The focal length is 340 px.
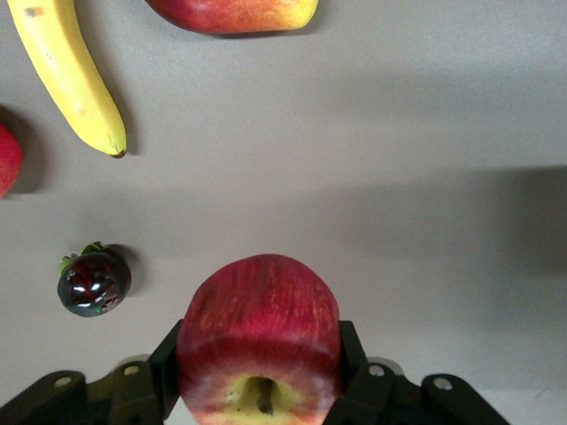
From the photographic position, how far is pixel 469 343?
0.37m

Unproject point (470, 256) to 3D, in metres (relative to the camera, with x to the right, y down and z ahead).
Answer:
(0.178, 0.039, 0.329)

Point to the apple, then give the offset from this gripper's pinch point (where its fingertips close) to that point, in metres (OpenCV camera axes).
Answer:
(259, 340), offset (0.001, -0.019, -0.046)

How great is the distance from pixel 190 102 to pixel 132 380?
0.23m

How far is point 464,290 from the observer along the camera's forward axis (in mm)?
344

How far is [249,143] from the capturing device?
295mm

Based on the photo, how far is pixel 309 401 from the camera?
0.12 meters

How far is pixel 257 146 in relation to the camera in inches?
11.63

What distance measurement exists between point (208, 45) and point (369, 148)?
0.506ft

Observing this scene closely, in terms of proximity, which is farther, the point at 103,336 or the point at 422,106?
the point at 103,336

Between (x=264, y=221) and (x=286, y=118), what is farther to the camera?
(x=264, y=221)

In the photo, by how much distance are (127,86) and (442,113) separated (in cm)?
26.0

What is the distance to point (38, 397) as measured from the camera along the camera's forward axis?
0.10 meters

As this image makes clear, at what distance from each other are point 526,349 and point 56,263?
507 mm

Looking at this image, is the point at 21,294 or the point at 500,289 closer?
the point at 500,289

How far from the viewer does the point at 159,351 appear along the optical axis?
0.13 metres

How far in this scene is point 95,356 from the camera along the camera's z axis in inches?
15.57

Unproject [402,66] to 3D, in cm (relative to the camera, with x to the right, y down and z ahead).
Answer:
(9.1, -11.7, 26.7)
